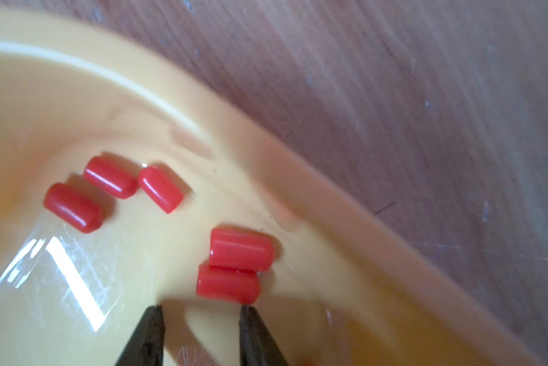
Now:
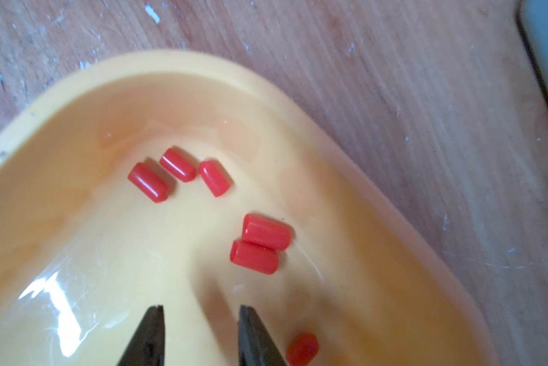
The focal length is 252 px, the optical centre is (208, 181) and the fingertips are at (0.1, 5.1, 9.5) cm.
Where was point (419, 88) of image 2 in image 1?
[443, 28]
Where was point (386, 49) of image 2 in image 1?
out of view
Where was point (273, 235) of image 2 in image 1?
[250, 252]
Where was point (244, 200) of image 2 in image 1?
[207, 210]
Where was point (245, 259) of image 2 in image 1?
[216, 287]
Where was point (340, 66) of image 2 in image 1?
[324, 12]
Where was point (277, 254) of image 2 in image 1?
[258, 275]
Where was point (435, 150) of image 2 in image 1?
[469, 114]
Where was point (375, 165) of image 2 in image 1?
[383, 146]
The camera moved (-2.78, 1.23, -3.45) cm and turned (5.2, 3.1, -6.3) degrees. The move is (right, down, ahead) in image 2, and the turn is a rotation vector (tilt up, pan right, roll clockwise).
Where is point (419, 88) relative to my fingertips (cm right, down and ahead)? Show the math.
Match in image 1: (443, 28)
Lens distortion: small
Without the rotation = (443, 28) rotated by (-5.2, -3.1, 6.3) degrees = (422, 87)
Parallax in x = 422 - 419 = 3 px, too small to triangulate
Depth ~ 14.7 cm
Right of the camera ~ 12.4 cm
Down from the camera ~ -5.1 cm
From the fingertips = (right, down, depth) - fingertips = (12.4, -5.1, 14.7) - (0.1, 5.1, 9.5) = (12.3, -10.2, 5.2) cm
Is that point where the fingertips would close? no
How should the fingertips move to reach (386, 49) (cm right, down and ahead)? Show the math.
Match in image 1: out of view, so can't triangulate
Depth ~ 14.5 cm
Right of the camera ~ 10.3 cm
Down from the camera ~ -7.1 cm
From the fingertips = (right, down, depth) - fingertips = (10.3, -7.1, 14.5) - (0.1, 5.1, 9.5) = (10.2, -12.2, 5.0) cm
Is that point where the fingertips would close? no
